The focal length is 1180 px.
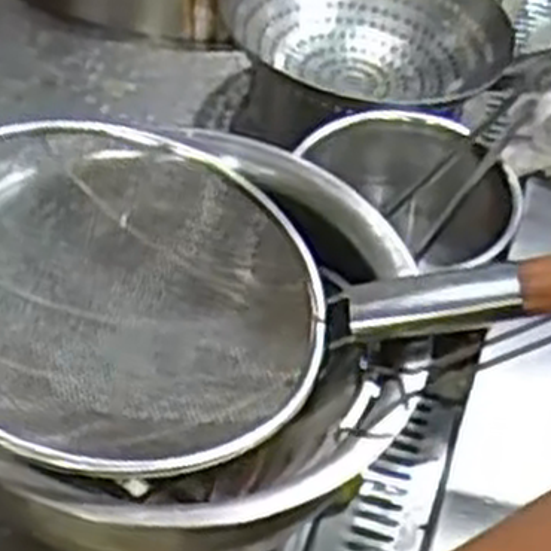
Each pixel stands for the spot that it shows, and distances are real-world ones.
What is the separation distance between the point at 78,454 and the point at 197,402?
10.2 cm

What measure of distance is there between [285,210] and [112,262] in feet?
0.369

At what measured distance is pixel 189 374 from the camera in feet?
2.274

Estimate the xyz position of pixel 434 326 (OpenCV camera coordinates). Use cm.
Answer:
(8.9, 2.9, 66.3)

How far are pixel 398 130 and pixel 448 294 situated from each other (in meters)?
0.228

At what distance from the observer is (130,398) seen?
0.666 meters

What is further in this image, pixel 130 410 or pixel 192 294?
pixel 192 294

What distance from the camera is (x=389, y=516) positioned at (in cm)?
75.9

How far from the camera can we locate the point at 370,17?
1.033 meters

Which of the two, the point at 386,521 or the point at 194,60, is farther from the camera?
the point at 194,60

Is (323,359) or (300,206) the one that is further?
(300,206)

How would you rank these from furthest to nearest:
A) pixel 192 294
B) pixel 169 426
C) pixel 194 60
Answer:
pixel 194 60, pixel 192 294, pixel 169 426

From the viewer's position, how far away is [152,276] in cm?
72.4

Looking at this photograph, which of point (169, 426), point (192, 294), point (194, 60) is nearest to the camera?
point (169, 426)

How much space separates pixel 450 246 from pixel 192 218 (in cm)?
20.3

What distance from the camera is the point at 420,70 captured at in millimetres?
1009

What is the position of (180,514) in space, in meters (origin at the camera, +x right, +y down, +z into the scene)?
(-0.046, 0.117, 0.577)

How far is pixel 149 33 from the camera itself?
3.538ft

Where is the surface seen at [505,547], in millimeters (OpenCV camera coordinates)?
(79, 93, 401)

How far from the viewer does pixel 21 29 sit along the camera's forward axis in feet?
3.480

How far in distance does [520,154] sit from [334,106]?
14.9 centimetres

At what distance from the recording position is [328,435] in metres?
0.637

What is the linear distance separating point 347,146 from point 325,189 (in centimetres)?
12.7
